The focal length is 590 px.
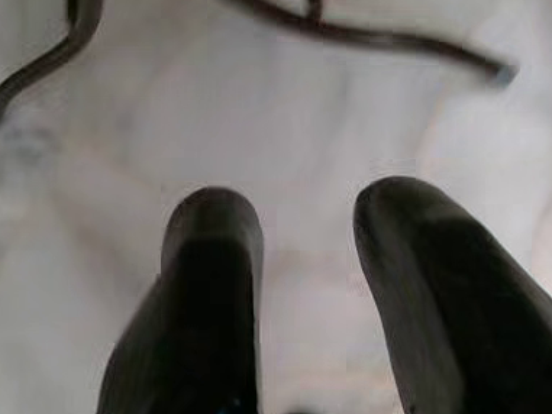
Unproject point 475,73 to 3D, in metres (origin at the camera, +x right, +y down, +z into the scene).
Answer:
(0.217, -0.145, 0.649)

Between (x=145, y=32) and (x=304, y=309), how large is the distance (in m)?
0.416

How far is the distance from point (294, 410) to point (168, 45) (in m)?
0.474

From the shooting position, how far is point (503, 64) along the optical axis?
61.1cm

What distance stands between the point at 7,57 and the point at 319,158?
46.1 cm

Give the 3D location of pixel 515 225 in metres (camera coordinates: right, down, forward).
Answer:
(0.250, 0.019, 0.623)

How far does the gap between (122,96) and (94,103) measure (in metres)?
0.038

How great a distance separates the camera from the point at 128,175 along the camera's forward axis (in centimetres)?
71.9

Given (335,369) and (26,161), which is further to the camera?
(26,161)

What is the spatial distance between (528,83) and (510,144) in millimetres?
69

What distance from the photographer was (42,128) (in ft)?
2.497

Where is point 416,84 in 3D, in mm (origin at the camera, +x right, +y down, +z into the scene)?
(155, -135, 660)

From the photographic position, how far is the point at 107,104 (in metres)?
0.751

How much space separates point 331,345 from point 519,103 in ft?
1.073

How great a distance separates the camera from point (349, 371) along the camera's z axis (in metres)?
0.615

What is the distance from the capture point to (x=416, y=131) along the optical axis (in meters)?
0.652

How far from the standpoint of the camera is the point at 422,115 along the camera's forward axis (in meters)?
0.653

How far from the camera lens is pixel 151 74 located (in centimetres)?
75.3

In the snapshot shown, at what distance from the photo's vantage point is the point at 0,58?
2.615 feet
